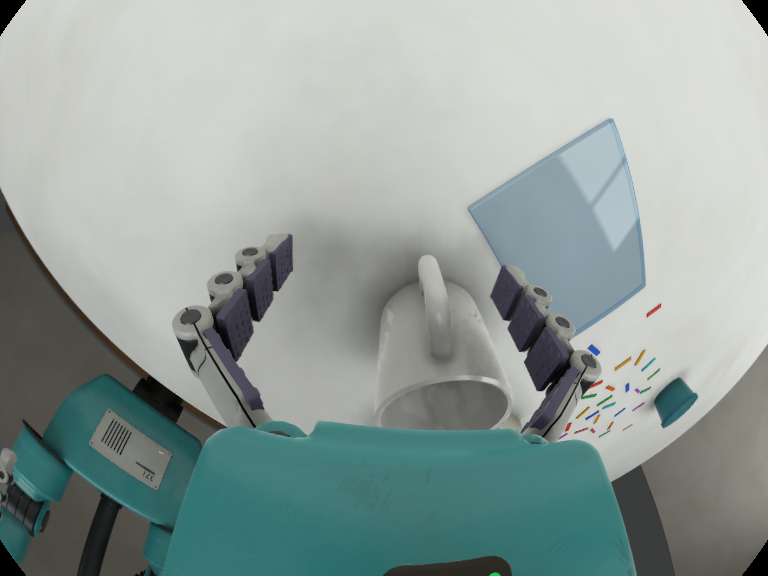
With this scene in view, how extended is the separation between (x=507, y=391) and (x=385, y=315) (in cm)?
10.3

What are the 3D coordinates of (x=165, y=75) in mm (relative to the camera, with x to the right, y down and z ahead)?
(-161, -157, 114)

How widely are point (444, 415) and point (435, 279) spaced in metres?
0.12

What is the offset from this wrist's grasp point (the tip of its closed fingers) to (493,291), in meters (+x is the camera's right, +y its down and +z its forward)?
(0.056, 0.014, 0.004)

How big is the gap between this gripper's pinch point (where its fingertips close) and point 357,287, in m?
0.07

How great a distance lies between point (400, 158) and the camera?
159 mm

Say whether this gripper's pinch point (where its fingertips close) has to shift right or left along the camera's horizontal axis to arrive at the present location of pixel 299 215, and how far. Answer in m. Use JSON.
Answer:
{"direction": "left", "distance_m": 0.066}

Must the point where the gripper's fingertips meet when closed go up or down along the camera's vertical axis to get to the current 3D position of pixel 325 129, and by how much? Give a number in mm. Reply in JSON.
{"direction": "up", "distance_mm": 86}

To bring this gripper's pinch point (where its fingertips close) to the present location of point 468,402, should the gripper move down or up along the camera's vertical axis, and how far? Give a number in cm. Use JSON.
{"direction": "down", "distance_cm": 9.6}

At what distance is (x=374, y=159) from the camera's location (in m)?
0.16

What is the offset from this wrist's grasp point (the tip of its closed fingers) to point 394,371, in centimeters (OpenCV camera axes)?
(-0.2, 5.7, -0.4)

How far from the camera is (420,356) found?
0.14 metres

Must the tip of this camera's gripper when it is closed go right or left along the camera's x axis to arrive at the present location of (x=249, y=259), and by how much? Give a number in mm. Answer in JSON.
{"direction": "left", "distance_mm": 66}

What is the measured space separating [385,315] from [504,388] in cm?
10.2

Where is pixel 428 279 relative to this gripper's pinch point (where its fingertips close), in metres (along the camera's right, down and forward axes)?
(0.014, 0.008, -0.015)

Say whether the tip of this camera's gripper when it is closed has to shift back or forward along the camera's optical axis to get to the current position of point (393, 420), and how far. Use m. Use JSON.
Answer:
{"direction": "forward", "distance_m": 0.022}

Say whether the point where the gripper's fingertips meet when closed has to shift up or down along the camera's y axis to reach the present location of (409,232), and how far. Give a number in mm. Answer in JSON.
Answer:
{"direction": "up", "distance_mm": 26}

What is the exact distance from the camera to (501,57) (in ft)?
0.39

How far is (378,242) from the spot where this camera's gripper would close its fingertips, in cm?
4.8

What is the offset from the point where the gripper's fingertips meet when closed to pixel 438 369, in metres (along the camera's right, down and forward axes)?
(0.019, 0.052, -0.019)
